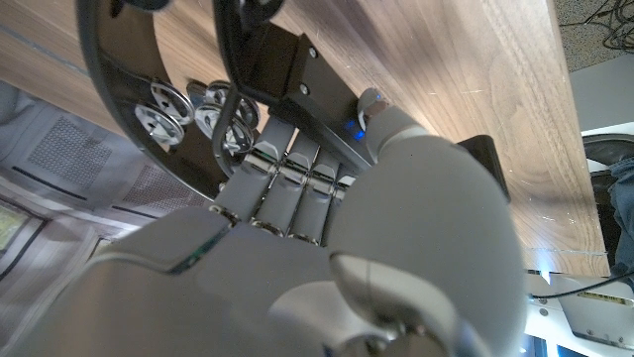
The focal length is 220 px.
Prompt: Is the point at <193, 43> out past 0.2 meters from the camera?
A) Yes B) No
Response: A

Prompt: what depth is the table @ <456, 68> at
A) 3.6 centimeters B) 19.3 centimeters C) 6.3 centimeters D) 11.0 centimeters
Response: B

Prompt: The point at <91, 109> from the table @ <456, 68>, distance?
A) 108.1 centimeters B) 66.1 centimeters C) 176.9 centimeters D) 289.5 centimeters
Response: B

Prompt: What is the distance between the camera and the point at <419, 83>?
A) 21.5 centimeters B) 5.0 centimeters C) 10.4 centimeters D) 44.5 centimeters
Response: A

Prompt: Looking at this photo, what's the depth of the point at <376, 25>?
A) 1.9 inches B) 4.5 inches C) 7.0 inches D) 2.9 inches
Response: C

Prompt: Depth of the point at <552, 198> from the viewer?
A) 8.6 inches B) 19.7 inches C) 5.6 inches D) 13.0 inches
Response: D

